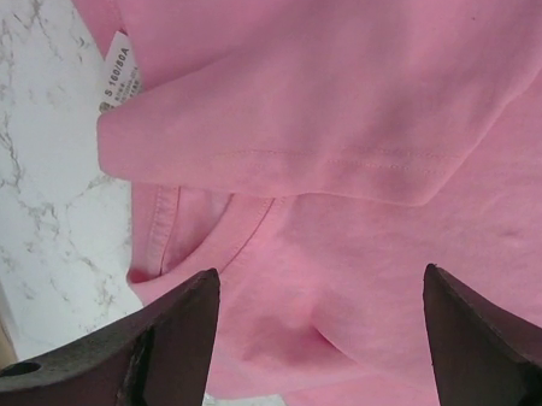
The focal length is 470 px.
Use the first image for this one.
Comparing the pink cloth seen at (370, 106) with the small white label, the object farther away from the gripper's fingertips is the small white label.
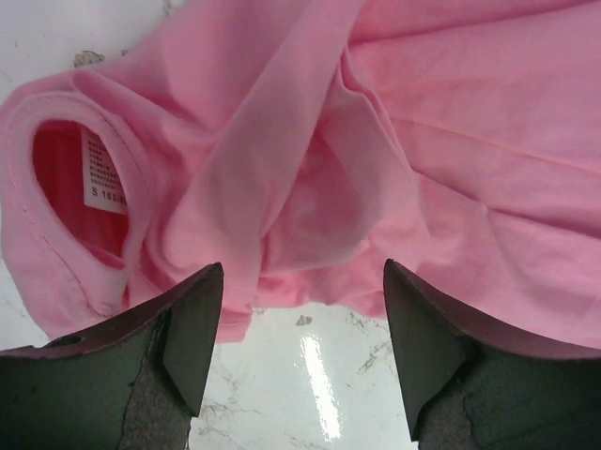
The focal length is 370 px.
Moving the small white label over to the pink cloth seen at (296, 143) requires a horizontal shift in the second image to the right.
